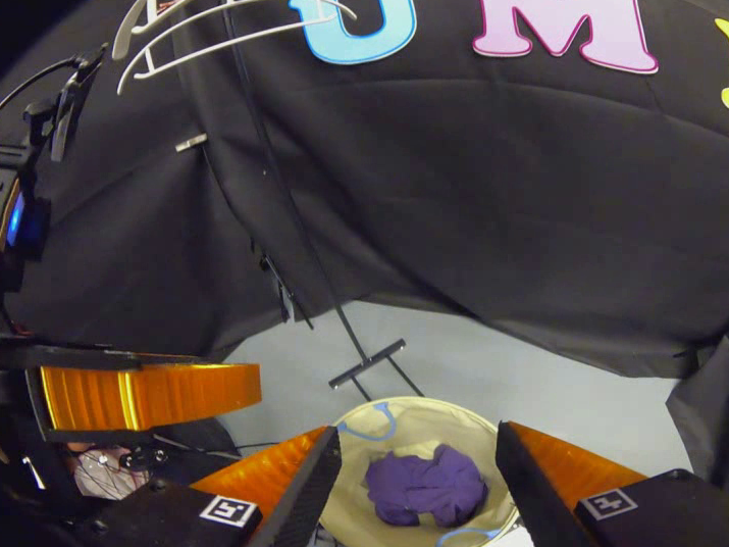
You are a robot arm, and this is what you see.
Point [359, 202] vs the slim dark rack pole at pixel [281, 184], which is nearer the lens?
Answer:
the slim dark rack pole at pixel [281, 184]
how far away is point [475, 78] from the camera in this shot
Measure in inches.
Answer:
18.4 inches
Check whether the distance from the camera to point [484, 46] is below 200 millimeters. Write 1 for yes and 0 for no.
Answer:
0
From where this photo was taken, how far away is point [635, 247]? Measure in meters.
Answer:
0.494 meters
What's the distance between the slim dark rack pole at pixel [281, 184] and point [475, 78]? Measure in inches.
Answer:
17.2 inches
